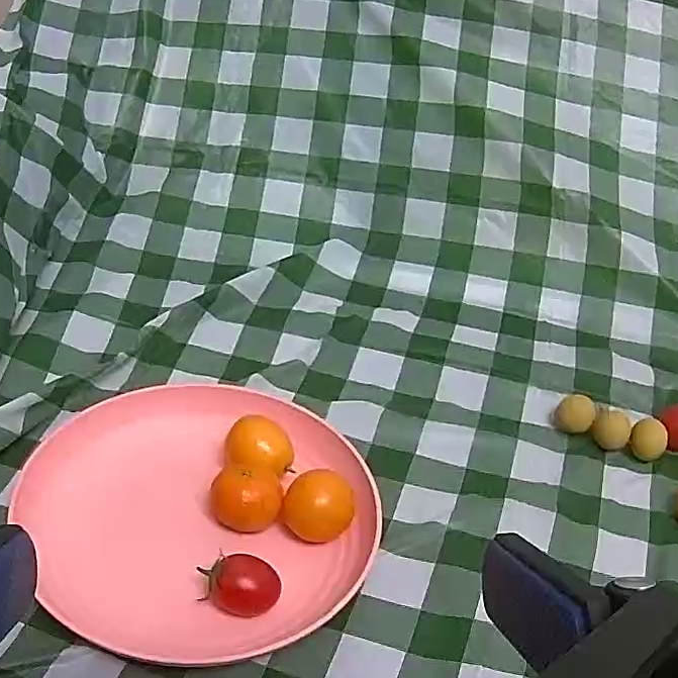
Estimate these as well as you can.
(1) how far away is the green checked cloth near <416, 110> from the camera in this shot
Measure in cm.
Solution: 61.3
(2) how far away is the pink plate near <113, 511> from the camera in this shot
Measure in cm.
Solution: 41.2
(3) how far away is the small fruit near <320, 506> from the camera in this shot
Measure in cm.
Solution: 38.9
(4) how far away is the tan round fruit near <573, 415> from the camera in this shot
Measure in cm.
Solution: 46.5
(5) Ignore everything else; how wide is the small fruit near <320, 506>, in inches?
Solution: 1.5
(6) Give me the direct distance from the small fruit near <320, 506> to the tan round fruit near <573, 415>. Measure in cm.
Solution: 19.4
